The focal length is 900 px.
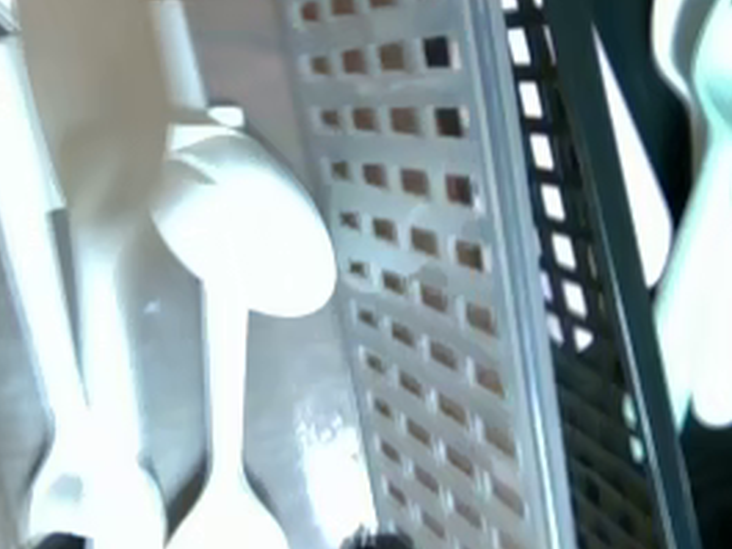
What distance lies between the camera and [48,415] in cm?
23.3

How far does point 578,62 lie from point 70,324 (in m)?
0.139

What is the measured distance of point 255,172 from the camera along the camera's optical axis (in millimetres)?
223

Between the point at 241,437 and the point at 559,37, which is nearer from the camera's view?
the point at 559,37

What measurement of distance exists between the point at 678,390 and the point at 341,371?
10.7 centimetres

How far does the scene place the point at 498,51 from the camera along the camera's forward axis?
0.164 meters

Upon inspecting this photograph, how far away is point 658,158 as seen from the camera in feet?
0.939

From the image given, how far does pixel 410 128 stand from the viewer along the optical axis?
0.194 m

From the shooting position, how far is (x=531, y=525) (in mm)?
194

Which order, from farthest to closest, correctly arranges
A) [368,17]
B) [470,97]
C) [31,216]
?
[31,216], [368,17], [470,97]

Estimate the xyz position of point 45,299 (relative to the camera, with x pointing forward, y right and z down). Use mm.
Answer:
(225, -84, 7)

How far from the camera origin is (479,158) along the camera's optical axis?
17.4 cm

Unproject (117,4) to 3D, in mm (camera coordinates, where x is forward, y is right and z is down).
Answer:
(219, -63, -69)

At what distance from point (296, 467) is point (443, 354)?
0.074 m

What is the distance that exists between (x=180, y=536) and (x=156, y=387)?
4.3cm

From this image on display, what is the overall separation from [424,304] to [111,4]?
0.353 ft

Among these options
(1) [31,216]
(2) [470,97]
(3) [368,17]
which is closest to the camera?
(2) [470,97]

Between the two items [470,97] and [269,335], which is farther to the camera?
[269,335]

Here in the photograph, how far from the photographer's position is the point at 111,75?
0.725ft

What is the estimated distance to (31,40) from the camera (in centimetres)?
21.2

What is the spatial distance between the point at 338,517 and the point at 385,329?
2.74 inches

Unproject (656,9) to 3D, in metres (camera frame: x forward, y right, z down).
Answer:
(0.270, 0.080, -0.075)
